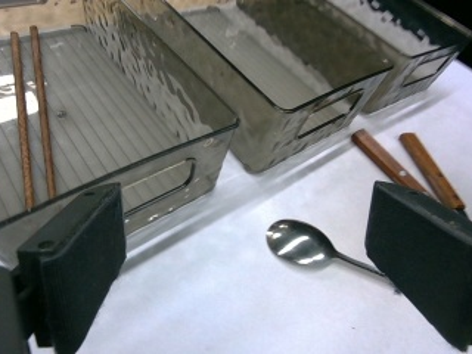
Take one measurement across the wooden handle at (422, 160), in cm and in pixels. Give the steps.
Real span ≈ 9.3 cm
Edge pixels: (404, 134), (456, 208)
Span in pixels = sqrt((456 - 404)^2 + (208 - 134)^2) = 90 px
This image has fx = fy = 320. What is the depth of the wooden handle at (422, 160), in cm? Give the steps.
Depth = focal length * real span / span in pixels = 320 * 9.3 / 90 = 33.1 cm
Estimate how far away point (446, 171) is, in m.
0.339
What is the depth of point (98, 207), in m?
0.082
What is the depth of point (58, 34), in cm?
34.0
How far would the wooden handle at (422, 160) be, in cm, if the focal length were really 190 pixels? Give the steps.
Depth = focal length * real span / span in pixels = 190 * 9.3 / 90 = 19.6 cm
